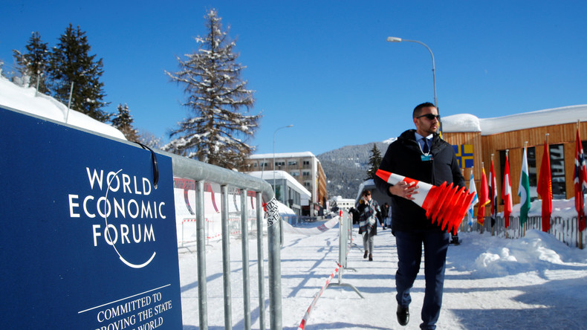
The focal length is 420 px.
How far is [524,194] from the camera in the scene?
38.0 ft

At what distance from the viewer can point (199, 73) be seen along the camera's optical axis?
2969 cm

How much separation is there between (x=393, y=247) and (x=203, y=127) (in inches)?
751

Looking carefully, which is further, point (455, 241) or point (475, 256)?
point (455, 241)

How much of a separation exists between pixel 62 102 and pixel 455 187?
93.6 feet

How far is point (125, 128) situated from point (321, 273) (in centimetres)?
4313

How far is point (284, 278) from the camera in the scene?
738cm

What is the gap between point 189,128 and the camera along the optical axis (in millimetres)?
29672

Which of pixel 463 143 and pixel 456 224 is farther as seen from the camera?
pixel 463 143

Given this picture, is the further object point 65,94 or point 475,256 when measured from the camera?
point 65,94

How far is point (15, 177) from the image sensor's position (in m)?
0.94

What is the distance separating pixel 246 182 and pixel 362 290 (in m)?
4.27

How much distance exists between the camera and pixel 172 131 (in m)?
29.6

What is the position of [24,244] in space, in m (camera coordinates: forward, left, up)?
(0.95, 0.60, -0.18)

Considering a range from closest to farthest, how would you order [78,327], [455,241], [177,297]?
[78,327], [177,297], [455,241]

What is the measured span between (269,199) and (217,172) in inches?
31.1

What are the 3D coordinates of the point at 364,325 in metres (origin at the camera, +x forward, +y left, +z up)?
(4.18, -0.70, -1.59)

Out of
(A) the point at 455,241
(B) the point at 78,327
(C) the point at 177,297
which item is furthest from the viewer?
(A) the point at 455,241

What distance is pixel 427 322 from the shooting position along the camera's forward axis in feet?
11.8

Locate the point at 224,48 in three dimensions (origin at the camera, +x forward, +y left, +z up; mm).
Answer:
(31266, 5087, 8606)

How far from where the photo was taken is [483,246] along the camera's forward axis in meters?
11.9

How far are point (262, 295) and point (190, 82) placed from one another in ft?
94.0

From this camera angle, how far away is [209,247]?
45.1 ft
